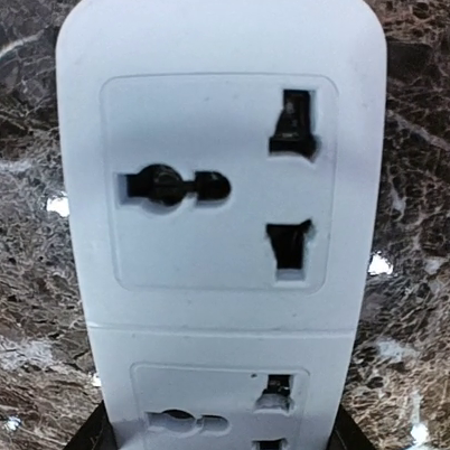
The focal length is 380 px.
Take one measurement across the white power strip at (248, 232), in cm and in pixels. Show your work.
Physical size ≈ 4.8 cm
Edges: (72, 234), (372, 232)
Size in pixels = √((372 − 72)² + (234 − 232)²) = 300 px
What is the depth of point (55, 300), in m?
0.118
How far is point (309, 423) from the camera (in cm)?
7.1
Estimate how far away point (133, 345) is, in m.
0.067
